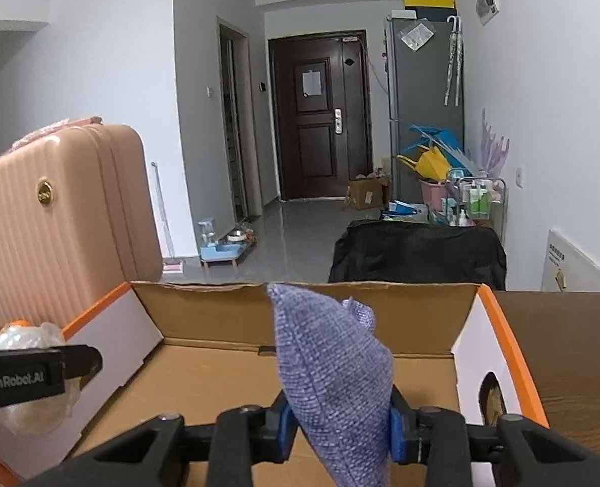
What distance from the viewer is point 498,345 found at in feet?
0.66

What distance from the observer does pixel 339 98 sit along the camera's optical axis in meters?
4.32

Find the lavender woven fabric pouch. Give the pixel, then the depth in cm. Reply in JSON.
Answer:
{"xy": [335, 384], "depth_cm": 9.6}

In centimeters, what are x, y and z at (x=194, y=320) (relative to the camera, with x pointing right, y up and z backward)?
(-10.2, -7.0, -34.3)

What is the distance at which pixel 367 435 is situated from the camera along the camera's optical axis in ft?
0.31

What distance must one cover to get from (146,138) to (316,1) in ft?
9.21

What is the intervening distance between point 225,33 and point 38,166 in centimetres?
361.1

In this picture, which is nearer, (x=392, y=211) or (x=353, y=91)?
(x=392, y=211)

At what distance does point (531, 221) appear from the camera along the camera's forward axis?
52.95 inches

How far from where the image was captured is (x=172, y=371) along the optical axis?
315 mm

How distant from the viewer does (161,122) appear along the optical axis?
2507 millimetres

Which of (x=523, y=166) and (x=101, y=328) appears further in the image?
(x=523, y=166)

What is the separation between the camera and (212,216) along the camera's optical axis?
10.183 ft

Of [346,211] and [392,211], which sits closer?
[392,211]

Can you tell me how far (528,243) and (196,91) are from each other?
2.53m

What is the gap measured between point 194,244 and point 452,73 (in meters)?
2.32

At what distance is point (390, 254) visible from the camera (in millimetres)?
1084

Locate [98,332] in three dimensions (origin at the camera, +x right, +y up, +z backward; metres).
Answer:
(-0.180, -0.071, -0.292)
